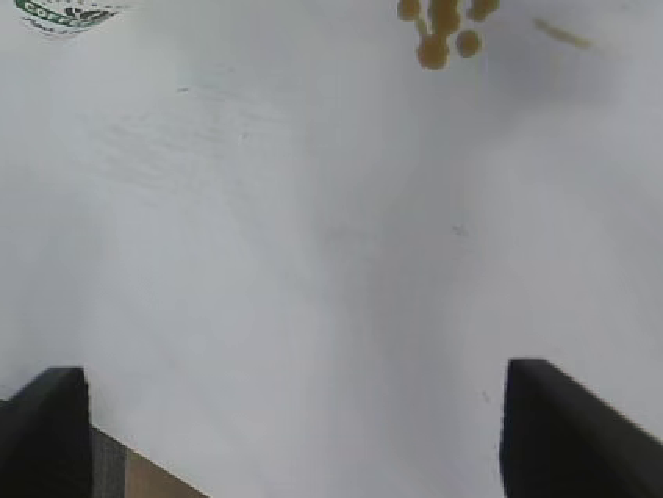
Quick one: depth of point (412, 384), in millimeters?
338

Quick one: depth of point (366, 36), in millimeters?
315

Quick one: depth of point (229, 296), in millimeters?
377

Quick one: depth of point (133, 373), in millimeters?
417

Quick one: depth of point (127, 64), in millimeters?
381

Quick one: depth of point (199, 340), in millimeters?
391

